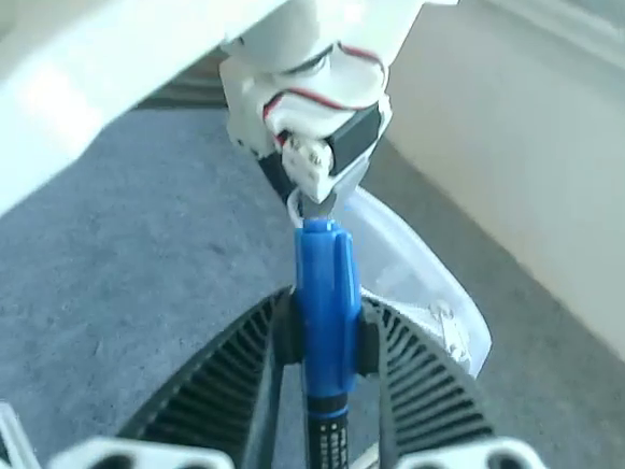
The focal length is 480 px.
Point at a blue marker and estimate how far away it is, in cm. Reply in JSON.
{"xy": [328, 290], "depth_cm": 12.1}
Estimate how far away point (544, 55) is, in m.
0.513
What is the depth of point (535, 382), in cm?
44.5
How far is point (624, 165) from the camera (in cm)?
46.9
